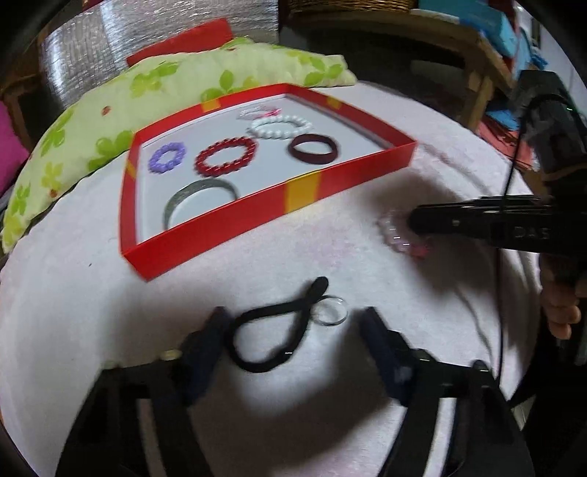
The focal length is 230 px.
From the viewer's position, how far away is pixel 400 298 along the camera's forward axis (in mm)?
124

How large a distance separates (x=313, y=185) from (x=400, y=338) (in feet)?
0.369

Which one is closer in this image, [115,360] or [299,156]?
[115,360]

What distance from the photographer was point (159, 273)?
0.135m

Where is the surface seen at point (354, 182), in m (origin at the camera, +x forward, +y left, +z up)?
(0.176, -0.051, 0.057)

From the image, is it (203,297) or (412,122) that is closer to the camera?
(203,297)

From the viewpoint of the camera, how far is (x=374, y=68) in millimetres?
684

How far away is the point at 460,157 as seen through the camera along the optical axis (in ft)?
0.776

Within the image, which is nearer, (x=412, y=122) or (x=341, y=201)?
(x=341, y=201)

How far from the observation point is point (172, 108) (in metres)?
0.280

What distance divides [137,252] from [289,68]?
44.1cm

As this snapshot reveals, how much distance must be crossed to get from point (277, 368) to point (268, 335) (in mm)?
19

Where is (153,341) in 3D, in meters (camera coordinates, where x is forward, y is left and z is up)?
(0.111, 0.086, -0.055)

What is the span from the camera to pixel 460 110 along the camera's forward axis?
48.9cm

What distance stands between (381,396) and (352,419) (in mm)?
20

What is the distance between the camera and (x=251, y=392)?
0.098 metres

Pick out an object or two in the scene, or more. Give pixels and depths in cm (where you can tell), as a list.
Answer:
- red box (234, 235): 14.9 cm
- black hair tie (271, 330)

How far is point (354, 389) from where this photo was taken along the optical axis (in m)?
0.097
